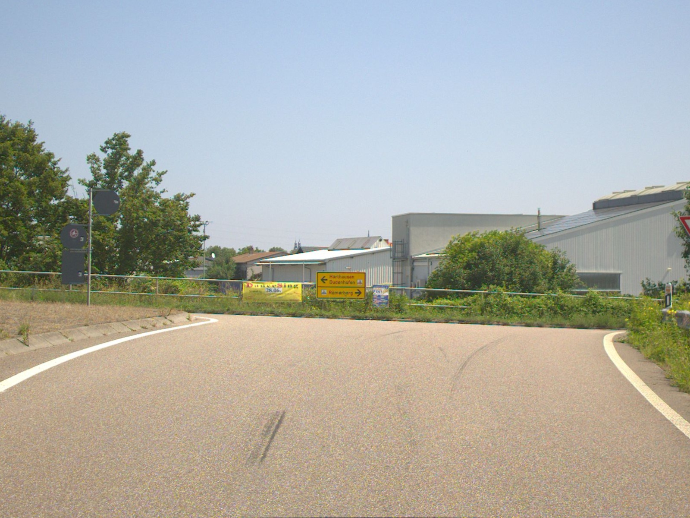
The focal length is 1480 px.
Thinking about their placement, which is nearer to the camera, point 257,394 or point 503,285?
point 257,394

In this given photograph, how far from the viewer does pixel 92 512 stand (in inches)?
315

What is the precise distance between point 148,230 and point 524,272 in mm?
19216

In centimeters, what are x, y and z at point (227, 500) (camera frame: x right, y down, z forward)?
(-66, 135, 830)

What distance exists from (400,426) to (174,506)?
368 centimetres

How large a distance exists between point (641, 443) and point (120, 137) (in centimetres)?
4608

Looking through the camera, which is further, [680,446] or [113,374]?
[113,374]

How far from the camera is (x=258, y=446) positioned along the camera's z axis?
34.1 feet

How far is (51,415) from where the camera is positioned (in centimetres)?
1175

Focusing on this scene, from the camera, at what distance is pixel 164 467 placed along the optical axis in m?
9.38

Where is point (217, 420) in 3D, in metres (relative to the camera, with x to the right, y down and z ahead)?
(-1.00, 1.25, 11.59)

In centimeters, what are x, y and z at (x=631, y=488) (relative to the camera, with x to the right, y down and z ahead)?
(179, 143, 924)

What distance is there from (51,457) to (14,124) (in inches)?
1902

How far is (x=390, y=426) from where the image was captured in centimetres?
1169

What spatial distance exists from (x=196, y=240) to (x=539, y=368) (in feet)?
127

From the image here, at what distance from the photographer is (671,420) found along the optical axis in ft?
42.8

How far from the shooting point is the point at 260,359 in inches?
688

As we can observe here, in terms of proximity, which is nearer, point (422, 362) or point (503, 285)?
point (422, 362)

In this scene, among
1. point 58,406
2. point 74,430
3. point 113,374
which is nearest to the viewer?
point 74,430

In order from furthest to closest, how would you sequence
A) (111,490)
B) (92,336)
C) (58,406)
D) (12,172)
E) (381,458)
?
(12,172)
(92,336)
(58,406)
(381,458)
(111,490)

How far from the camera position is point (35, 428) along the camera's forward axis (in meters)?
10.8

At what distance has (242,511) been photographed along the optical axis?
7984 mm

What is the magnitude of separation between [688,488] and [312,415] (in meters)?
3.80
